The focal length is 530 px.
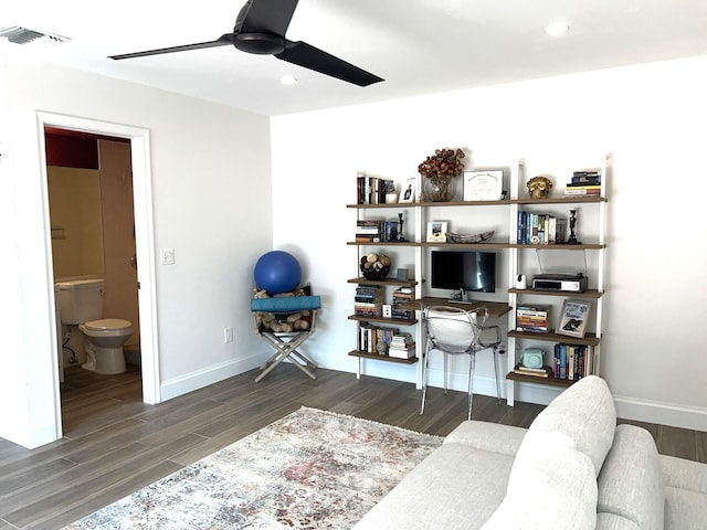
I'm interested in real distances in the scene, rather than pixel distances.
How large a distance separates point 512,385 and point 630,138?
203 centimetres

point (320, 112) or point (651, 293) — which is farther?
point (320, 112)

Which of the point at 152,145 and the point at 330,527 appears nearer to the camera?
the point at 330,527

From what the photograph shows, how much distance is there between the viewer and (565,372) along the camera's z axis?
387 centimetres

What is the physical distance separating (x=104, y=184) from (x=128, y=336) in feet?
5.29

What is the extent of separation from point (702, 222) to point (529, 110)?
1441 millimetres

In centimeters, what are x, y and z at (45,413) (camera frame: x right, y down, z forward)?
(-205, 99, 351)

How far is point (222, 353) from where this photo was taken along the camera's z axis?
4895 millimetres

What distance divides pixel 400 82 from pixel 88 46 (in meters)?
2.14

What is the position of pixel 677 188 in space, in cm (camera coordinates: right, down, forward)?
(222, -53, 360)

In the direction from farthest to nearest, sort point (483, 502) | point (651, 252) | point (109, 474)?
point (651, 252)
point (109, 474)
point (483, 502)

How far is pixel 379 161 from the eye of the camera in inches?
190

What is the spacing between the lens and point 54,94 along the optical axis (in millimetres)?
3500

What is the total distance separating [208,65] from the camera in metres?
3.55

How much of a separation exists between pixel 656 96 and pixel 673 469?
2.66m

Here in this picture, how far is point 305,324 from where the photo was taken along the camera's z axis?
4898 millimetres

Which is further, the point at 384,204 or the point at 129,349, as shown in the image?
the point at 129,349

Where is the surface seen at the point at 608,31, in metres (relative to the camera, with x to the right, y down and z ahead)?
(1.43, -1.31, 2.95)

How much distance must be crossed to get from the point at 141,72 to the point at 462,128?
250 cm

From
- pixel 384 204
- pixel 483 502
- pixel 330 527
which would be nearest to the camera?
pixel 483 502

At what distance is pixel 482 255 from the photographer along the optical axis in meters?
4.20

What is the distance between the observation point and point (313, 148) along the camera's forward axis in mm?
5164

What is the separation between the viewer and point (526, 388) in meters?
4.21
